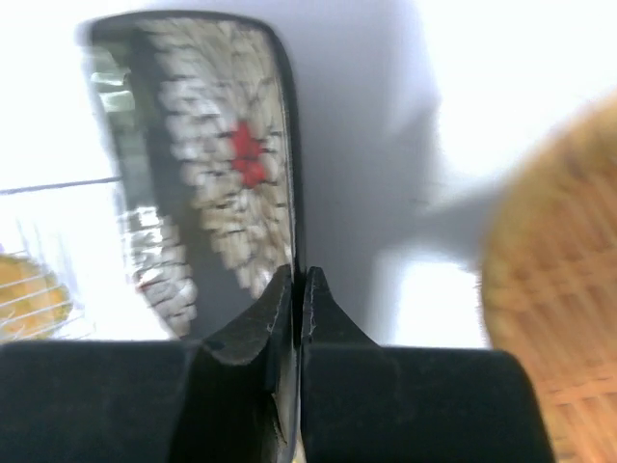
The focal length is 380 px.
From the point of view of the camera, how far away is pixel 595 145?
9.0 centimetres

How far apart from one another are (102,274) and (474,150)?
378 millimetres

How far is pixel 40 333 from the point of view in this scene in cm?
43.0

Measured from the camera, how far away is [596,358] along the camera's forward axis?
0.348ft

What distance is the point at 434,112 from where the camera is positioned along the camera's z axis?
12.6 centimetres

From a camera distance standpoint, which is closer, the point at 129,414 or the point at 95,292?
the point at 129,414

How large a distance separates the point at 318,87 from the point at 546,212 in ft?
0.310

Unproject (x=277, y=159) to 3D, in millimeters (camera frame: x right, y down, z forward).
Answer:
(-17, -31, 169)

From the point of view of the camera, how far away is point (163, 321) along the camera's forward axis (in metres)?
0.255

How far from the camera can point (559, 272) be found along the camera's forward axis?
0.103 m

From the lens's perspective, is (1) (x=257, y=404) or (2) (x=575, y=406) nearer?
(1) (x=257, y=404)

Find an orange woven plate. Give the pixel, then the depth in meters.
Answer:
(559,289), 0.105 meters

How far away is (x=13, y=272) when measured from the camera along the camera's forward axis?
409 millimetres

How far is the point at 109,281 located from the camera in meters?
0.375

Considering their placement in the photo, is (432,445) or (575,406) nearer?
(432,445)

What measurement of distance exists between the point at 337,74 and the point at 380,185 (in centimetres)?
4.5

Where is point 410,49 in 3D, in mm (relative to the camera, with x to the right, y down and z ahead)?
(31, -59, 124)

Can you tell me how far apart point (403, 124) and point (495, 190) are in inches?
1.51

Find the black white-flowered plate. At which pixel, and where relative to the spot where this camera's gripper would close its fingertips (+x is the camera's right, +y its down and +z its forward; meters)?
[207, 164], offset (-0.050, -0.052, 0.044)
